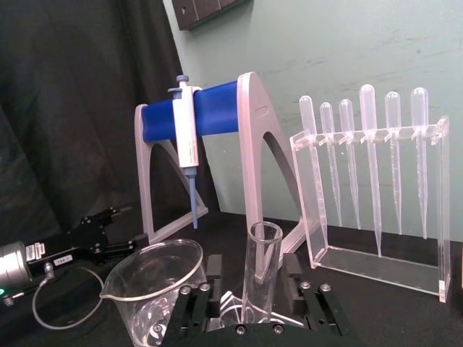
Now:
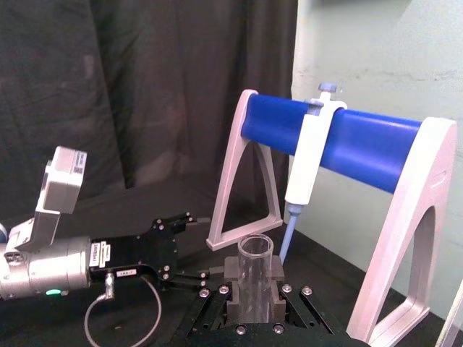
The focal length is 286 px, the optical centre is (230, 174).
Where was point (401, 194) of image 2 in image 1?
[242, 129]
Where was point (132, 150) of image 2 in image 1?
[60, 195]
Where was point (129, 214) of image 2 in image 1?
hidden
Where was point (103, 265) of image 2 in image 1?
[39, 257]
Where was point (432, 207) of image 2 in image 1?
[270, 133]
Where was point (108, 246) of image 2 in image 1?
[42, 244]
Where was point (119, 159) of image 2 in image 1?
[48, 206]
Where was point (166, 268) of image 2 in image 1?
[97, 245]
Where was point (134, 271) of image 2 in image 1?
[70, 257]
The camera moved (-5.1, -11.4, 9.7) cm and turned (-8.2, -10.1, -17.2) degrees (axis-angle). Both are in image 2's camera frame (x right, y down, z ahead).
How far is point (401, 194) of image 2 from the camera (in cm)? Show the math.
In image 1: (242, 129)
Lens distortion: small
With the camera's turn undone = (242, 129) rotated by (8.2, 10.1, 17.2) degrees = (314, 98)
Disparity in y = 98 − 194 = -96 px
Pixels from centre = 98 − 174 = -76 px
Depth = (focal length × move down − pixels from centre × move ahead) ÷ disparity = (286 × (-11.4) − (-76) × 9.7) ÷ (-96) = (-3260.4 − (-737.2)) ÷ (-96) = -2523.2 ÷ (-96) = 26.3 cm
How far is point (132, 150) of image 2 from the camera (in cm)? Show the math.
In image 1: (60, 195)
Lens distortion: small
With the camera's turn undone = (60, 195) rotated by (8.2, 10.1, 17.2) degrees = (127, 114)
Disparity in y = 114 − 150 = -36 px
Pixels from centre = 114 − 174 = -60 px
Depth = (focal length × move down − pixels from centre × move ahead) ÷ disparity = (286 × (-11.4) − (-60) × 9.7) ÷ (-36) = (-3260.4 − (-582)) ÷ (-36) = -2678.4 ÷ (-36) = 74.4 cm
